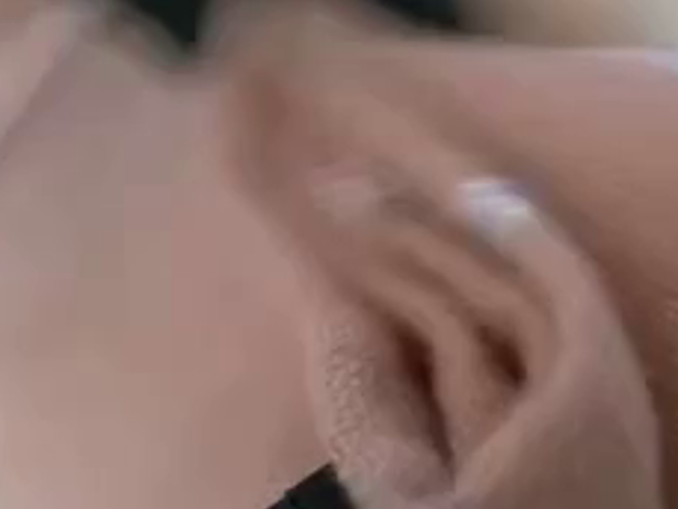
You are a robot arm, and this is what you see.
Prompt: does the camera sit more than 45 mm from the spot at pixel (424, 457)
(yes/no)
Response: yes

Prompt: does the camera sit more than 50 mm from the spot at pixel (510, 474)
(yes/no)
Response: yes

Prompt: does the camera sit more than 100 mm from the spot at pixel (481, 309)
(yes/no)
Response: no

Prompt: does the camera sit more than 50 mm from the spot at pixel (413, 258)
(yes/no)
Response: yes

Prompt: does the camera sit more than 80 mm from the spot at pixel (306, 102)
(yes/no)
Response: yes

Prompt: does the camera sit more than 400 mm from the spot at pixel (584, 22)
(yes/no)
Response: no

